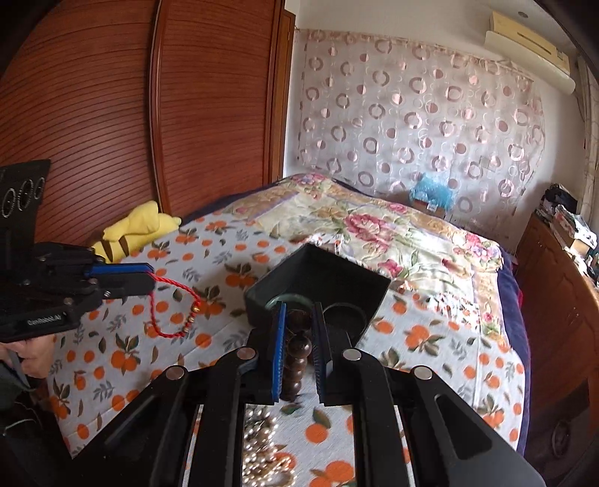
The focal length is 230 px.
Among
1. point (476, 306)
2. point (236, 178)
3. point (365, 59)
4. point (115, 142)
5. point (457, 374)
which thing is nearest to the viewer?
point (457, 374)

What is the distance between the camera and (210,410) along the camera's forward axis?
0.158ft

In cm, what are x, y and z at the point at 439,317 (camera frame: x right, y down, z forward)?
(20.6, 10.6, 28.0)

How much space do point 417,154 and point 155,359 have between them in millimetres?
2069

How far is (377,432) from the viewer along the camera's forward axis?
1.67 inches

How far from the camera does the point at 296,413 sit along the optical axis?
7.08 inches

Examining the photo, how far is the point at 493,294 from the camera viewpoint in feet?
2.35

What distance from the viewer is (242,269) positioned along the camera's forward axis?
34.8 centimetres

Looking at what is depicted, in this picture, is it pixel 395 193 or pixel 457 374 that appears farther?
pixel 395 193

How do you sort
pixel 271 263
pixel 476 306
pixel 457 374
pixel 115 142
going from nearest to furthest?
pixel 457 374 < pixel 271 263 < pixel 115 142 < pixel 476 306

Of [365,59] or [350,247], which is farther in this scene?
[365,59]

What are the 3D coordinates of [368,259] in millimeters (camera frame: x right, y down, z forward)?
(264, 59, 863)

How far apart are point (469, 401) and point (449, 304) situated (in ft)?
1.81

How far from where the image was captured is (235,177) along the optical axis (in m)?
1.18

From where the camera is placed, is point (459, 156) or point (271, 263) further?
point (459, 156)

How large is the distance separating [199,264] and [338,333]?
31.5cm

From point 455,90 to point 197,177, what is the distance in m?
1.95

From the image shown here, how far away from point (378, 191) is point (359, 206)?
87.6 cm

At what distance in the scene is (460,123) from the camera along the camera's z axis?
4.341 ft

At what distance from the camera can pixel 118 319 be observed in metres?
0.24

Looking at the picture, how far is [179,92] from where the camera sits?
0.68 metres

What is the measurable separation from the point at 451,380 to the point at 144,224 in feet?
2.56

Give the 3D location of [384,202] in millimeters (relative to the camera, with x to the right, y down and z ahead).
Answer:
(514, -252, 1326)
